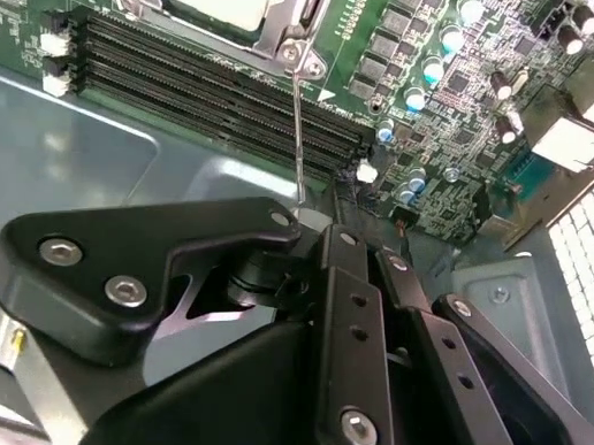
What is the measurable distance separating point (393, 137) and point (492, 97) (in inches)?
1.77

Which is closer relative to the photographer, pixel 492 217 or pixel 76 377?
pixel 76 377

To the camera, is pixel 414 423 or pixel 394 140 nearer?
pixel 414 423

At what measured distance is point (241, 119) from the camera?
0.222 m

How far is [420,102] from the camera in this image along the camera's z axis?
194 millimetres

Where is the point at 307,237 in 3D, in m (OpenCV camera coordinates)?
(0.003, 0.004, 0.120)

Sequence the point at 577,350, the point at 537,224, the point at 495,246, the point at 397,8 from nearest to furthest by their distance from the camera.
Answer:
the point at 577,350
the point at 397,8
the point at 537,224
the point at 495,246

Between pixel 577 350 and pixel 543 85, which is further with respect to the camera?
pixel 543 85

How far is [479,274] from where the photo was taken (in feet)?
0.640

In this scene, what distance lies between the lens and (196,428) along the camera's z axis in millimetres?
60

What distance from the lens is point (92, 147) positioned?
0.215m

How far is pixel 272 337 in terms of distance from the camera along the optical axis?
0.082 metres

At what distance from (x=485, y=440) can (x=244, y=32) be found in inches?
6.82

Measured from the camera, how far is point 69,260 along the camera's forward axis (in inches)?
2.84

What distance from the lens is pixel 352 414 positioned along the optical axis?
63mm

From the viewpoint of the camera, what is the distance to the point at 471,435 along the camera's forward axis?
0.221 ft

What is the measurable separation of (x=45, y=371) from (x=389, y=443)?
0.051m

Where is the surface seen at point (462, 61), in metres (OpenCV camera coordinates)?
(0.068, -0.067, 0.188)

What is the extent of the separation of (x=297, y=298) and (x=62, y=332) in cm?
5.2

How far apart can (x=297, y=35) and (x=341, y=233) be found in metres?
0.107

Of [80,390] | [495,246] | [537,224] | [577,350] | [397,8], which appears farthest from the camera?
[495,246]

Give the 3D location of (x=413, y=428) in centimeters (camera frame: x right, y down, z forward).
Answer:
(2.0, 3.4, 7.5)
